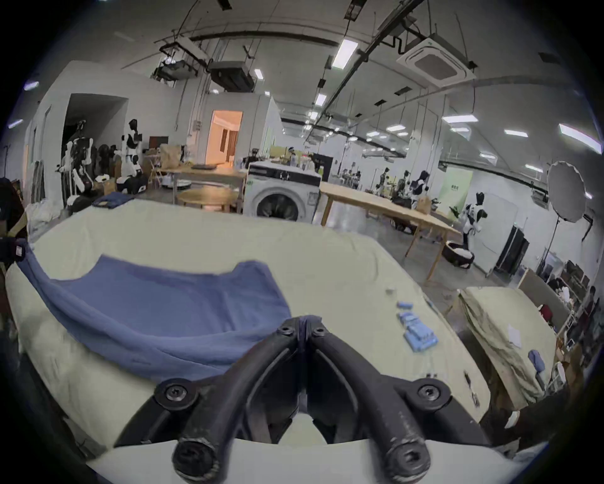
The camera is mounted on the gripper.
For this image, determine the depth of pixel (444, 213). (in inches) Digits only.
143.5
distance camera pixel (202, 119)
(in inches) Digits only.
184.2
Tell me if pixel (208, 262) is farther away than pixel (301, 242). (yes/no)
No
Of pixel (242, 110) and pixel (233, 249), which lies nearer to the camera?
pixel (233, 249)
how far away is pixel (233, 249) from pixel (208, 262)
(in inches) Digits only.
4.9
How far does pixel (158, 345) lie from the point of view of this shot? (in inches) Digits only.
8.8
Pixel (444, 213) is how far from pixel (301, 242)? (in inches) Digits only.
185.6
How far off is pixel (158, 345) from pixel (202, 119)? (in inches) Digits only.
279.8
